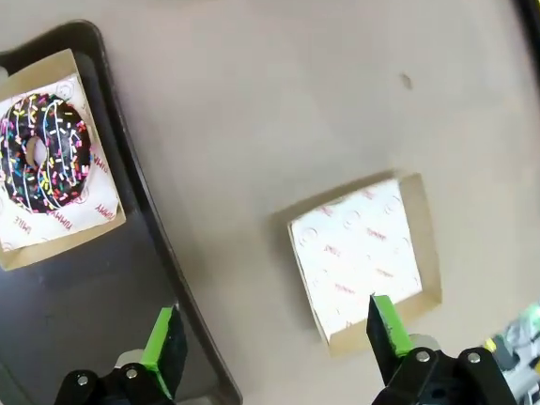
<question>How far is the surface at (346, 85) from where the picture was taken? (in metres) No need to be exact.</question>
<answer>0.29</answer>
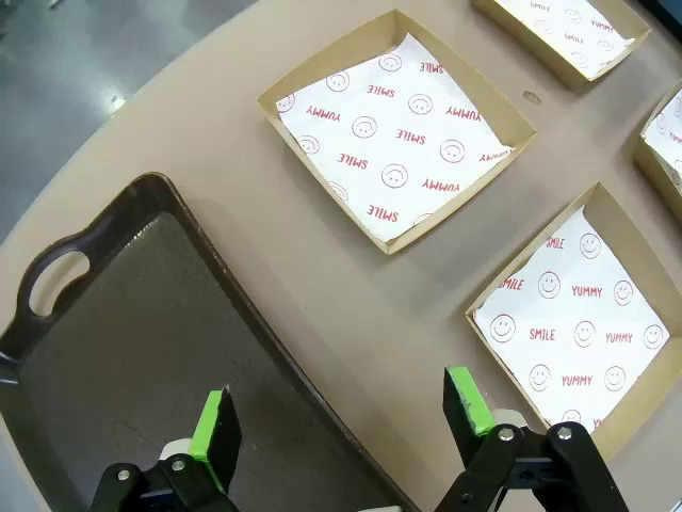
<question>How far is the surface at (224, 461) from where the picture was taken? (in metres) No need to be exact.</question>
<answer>0.10</answer>
